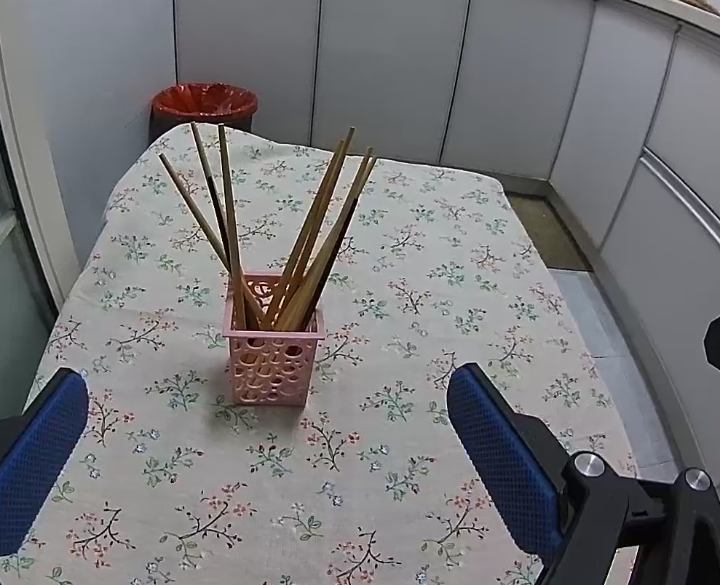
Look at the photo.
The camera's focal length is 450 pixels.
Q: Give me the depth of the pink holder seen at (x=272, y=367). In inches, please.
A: It's roughly 14.1 inches from the lens.
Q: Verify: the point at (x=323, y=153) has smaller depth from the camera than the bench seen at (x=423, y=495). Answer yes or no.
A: no
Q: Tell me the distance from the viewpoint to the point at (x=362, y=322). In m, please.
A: Maybe 0.492 meters.
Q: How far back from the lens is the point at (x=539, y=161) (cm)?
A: 134.3 centimeters or so.
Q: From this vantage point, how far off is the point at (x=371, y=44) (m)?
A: 1.067 meters or so.
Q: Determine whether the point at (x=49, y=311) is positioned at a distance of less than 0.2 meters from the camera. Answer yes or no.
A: no
